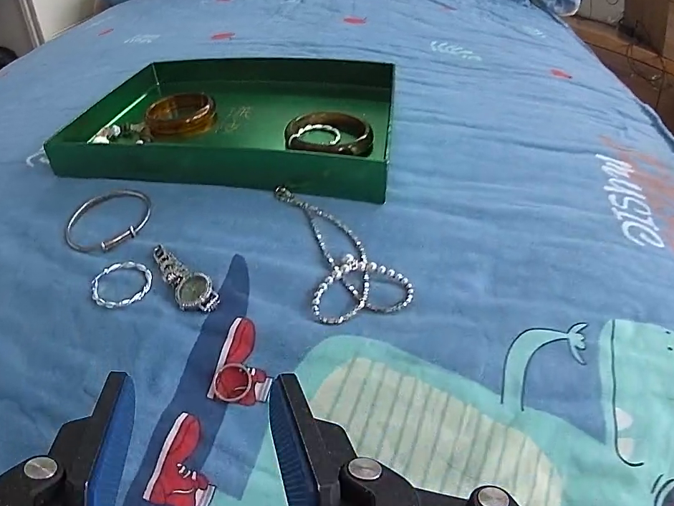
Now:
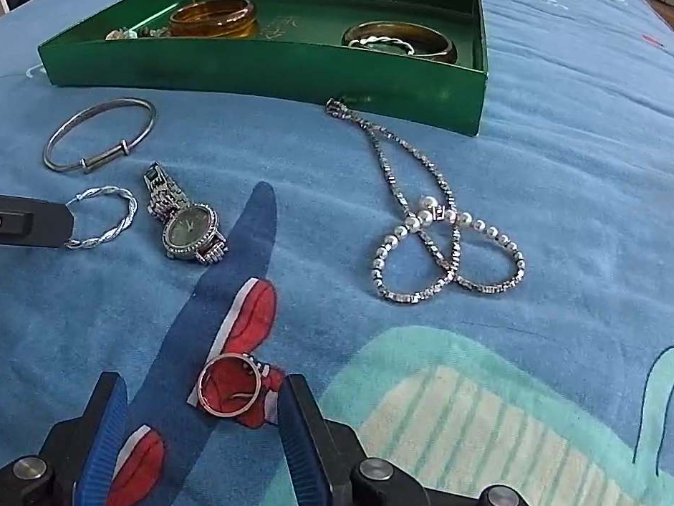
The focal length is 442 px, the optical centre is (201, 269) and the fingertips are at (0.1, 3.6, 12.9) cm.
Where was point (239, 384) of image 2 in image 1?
[238, 381]
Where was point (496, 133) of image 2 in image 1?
[398, 199]
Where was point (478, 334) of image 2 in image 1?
[381, 336]
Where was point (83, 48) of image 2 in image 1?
[82, 148]
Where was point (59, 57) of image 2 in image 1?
[61, 154]
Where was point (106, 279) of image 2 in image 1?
[141, 327]
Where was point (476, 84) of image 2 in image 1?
[382, 170]
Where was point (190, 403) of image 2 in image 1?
[210, 397]
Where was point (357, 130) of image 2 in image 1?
[298, 210]
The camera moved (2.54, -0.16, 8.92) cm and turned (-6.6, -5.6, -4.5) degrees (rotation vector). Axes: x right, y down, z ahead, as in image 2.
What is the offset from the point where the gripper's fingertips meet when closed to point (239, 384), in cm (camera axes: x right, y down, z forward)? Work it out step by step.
Same point in image 1: (238, 381)
Lens distortion: small
With the camera's turn undone = (238, 381) rotated by (6.6, 5.6, 4.5) degrees = (274, 333)
Shift in y = 333 - 384 = -51 px
Pixels from centre = 333 - 269 = 64 px
Depth = (focal length · move down - pixels from centre · move ahead) / shift = (442 · (-0.16) - 64 · 8.92) / (-51) = (-70.72 - 570.88) / (-51) = -641.6 / (-51) = 12.6 cm
Right of the camera = (x - centre x) · depth / focal length = (239 - 201) · 12.6 / 442 = 1.1 cm
Down from the camera = (y - centre y) · depth / focal length = (384 - 269) · 12.6 / 442 = 3.3 cm
From the fingertips = (right, down, depth) - fingertips = (1.1, 3.3, 12.6) - (0.1, 3.6, 12.9) = (1.0, -0.3, -0.3) cm
Would closing now pinch that exact spot? yes
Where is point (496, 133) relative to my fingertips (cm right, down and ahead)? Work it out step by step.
Same point in image 1: (398, 199)
Lens distortion: too large to triangulate
Depth by eye ≈ 17.7 cm
Right of the camera ≈ 14.7 cm
Down from the camera ≈ -6.8 cm
From the fingertips = (right, down, depth) - fingertips = (14.7, -6.8, 17.7) - (0.1, 3.6, 12.9) = (14.6, -10.4, 4.8) cm
Would closing now pinch that exact spot? no
